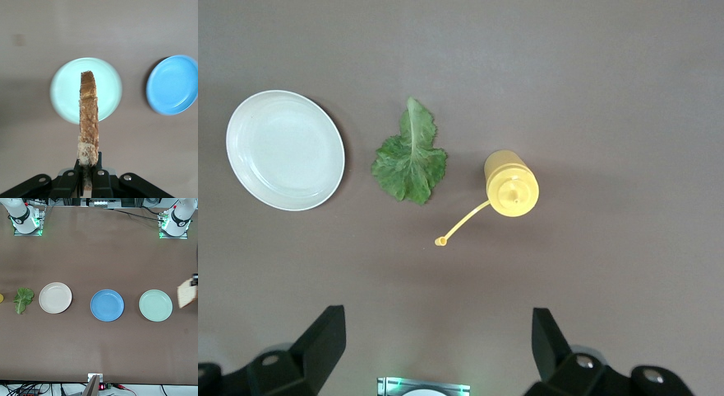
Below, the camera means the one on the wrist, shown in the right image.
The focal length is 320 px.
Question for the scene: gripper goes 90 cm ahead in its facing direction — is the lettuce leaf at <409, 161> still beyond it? Nope.
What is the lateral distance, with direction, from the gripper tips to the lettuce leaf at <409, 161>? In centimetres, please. left by 7.3
